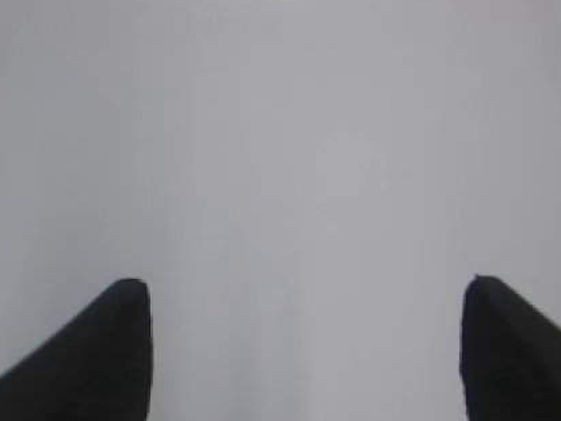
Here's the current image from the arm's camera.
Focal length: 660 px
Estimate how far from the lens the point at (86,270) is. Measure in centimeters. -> about 38.0 centimeters
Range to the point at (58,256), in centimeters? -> about 38.4 centimeters
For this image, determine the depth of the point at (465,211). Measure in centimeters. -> about 40.8 centimeters
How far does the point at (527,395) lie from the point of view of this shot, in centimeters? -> about 9.3 centimeters
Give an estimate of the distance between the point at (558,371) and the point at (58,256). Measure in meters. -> about 0.338 meters
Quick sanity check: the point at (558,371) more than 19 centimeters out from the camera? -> no
